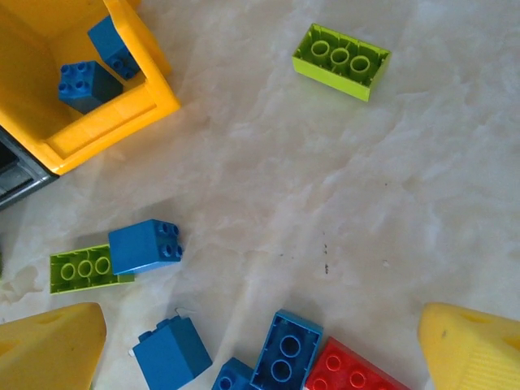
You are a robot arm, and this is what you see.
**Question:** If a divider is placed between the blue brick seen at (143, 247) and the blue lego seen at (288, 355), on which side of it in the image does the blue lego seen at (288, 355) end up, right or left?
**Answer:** right

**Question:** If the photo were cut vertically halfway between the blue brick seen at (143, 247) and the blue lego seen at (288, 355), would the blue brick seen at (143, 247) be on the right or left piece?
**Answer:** left

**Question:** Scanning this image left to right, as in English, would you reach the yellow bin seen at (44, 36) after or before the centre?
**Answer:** before

